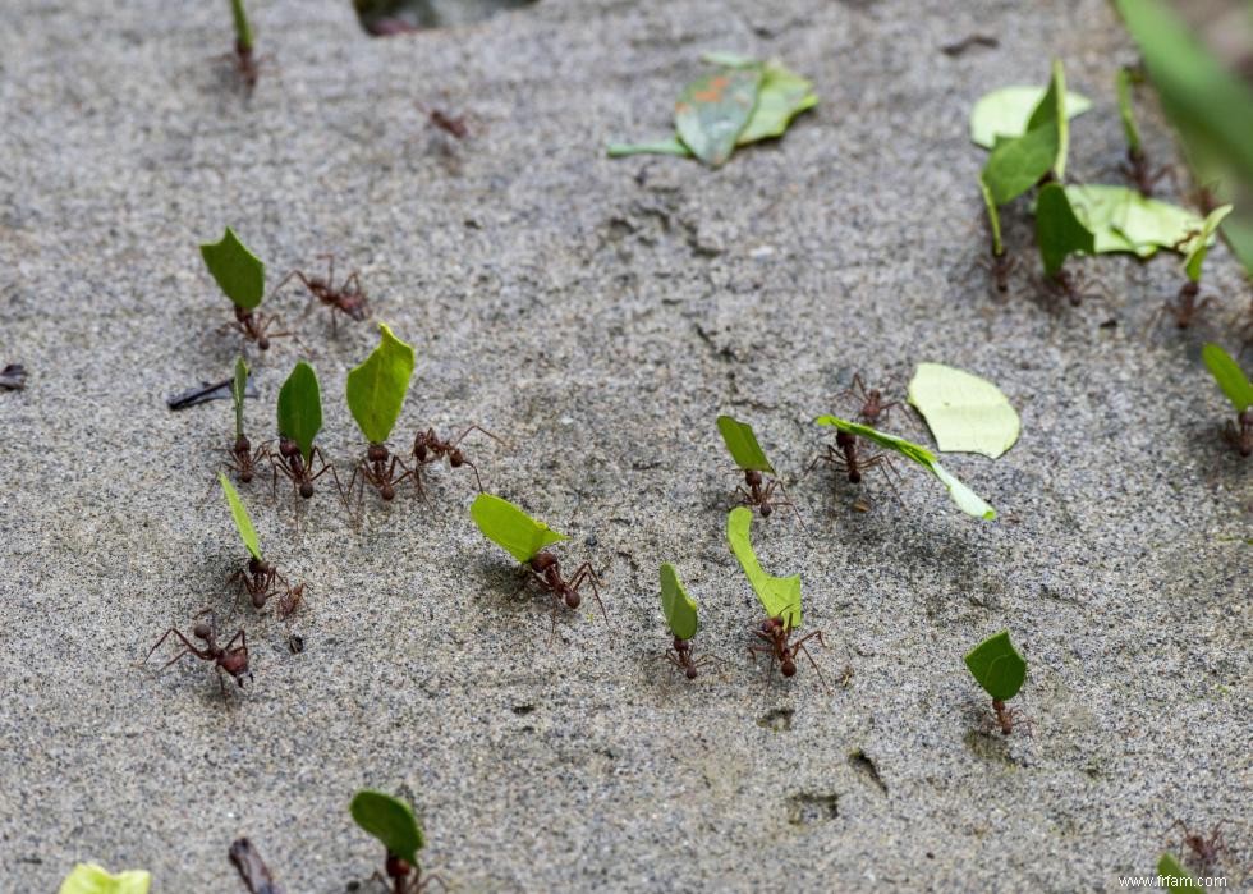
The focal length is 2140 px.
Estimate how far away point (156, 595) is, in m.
0.193
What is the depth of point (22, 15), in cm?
25.2
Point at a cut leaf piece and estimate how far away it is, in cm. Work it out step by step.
Position in the image: (919, 458)
Edge pixels: (820, 416), (995, 512)
Span in the image = √((995 - 820)² + (512 - 416)²) = 200 px
Physical span ≈ 1.8 cm
Depth = focal length · physical span / span in the image = 2140 · 1.8 / 200 = 19.3 cm
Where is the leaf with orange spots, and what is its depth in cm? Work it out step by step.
Position in the image: (716, 111)
Edge pixels: (692, 152), (746, 68)
Span in the image = √((746 - 692)² + (152 - 68)²) = 100 px
Physical span ≈ 1.1 cm
Depth = focal length · physical span / span in the image = 2140 · 1.1 / 100 = 23.5 cm
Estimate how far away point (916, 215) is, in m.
0.231
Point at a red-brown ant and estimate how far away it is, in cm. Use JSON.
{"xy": [212, 651], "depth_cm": 18.5}
